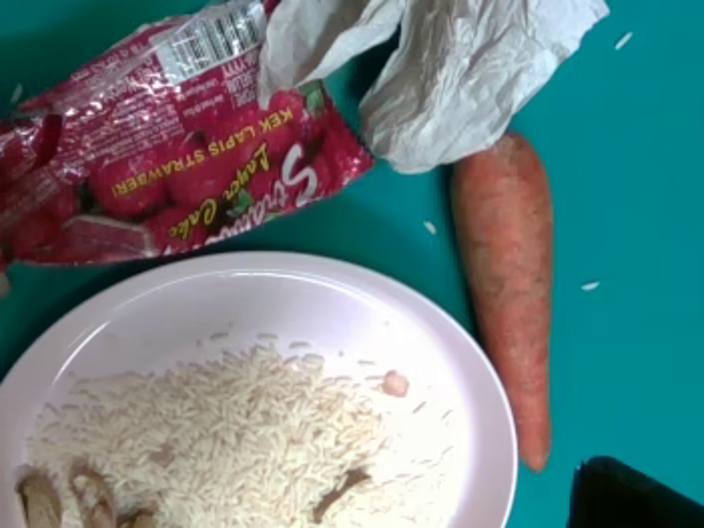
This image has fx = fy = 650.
Is the target, the carrot at column 504, row 221, left or right of where the fingers are? Reply in plain English. Looks like right.
Is the target, the red wrapper at column 137, row 165, left or right of where the fingers are? Reply in plain English. Looks like left.
Identify whether the end effector should move up or down in the wrist image to point at the red wrapper at column 137, row 165. Reply in plain English. Camera frame says up.
Please tell me the depth of the red wrapper at column 137, row 165 as seen from the camera. Reply in plain English. It's roughly 18.2 cm from the lens.
